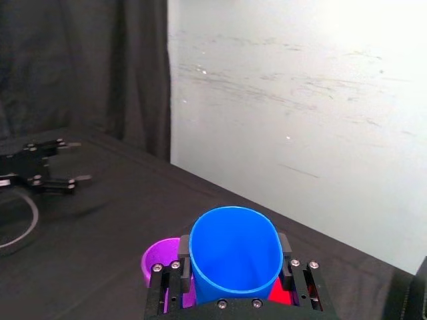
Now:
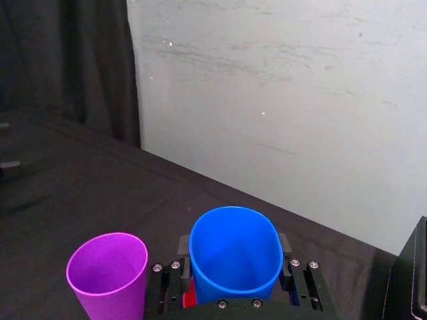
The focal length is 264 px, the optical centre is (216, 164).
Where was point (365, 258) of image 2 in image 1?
[385, 275]
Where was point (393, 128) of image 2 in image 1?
[413, 156]
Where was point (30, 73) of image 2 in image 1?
[81, 95]
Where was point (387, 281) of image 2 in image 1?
[405, 297]
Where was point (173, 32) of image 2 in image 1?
[208, 62]
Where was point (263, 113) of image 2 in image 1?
[288, 138]
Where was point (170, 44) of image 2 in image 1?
[204, 72]
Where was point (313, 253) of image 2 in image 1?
[336, 268]
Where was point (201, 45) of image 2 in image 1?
[232, 74]
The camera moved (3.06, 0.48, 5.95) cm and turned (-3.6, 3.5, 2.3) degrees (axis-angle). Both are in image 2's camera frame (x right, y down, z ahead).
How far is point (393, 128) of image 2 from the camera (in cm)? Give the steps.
Match in image 1: (413, 156)
Lens distortion: small
Without the rotation = (413, 156) rotated by (3.6, -3.5, -2.3) degrees = (389, 133)
Parallax in y = 133 − 128 = 5 px, too small to triangulate
Depth ≈ 54.3 cm
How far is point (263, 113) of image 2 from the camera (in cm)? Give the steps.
Match in image 1: (288, 138)
Lens distortion: small
Without the rotation = (288, 138) rotated by (3.6, -3.5, -2.3) degrees = (270, 119)
Parallax in x = 270 − 263 = 7 px, too small to triangulate
Depth ≈ 69.0 cm
